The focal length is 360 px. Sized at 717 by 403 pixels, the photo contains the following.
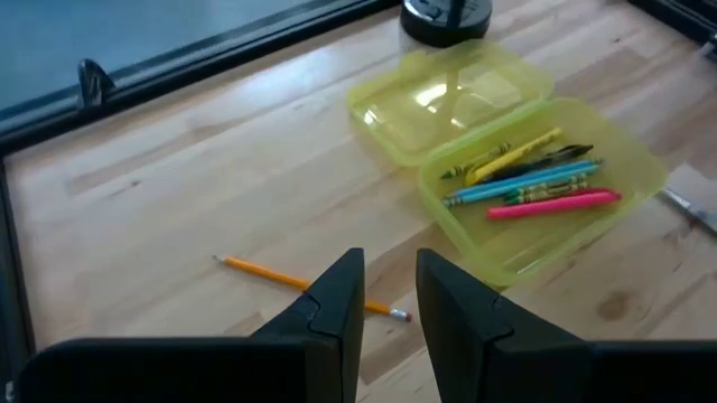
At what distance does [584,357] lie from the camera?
3.8cm

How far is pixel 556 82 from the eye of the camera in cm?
46.6

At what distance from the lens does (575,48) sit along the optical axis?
1.638 feet

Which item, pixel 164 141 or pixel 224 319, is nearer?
pixel 224 319

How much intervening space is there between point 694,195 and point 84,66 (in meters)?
0.697

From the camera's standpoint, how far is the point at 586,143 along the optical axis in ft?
1.335

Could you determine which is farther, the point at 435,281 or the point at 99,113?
the point at 99,113

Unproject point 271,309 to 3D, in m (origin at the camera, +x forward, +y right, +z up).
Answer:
(0.320, -0.079, -0.092)

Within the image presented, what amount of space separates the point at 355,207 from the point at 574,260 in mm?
218

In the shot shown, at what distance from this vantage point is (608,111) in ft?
1.453

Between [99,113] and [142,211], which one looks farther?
[99,113]

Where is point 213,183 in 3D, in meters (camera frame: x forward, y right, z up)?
(0.382, -0.156, 0.023)

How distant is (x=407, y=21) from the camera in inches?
19.75

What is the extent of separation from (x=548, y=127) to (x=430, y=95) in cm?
14.2

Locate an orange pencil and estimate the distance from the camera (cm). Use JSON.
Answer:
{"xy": [264, 272], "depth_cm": 33.3}

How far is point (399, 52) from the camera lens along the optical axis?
0.488m

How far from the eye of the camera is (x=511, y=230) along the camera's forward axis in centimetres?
36.0

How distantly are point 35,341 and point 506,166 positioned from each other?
1.546 ft
